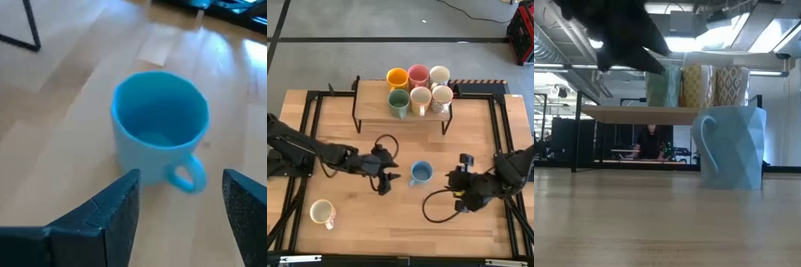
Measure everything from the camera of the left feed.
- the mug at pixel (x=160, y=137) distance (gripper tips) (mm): 193
